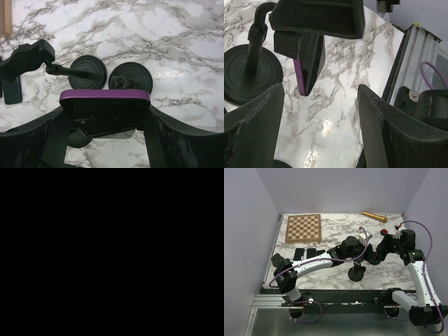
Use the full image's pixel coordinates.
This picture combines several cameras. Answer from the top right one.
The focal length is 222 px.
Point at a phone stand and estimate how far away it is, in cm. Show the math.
Pixel: (249, 72)
Endpoints: (241, 45), (282, 75)
Span in pixels = sqrt((282 - 241)**2 + (75 - 45)**2) = 51 px
Actual span ~ 8.9 cm
Distance = focal length * actual span / span in pixels = 222 * 8.9 / 51 = 38.7 cm
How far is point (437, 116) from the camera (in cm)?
32.2
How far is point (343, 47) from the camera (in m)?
0.486
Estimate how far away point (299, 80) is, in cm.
22.0
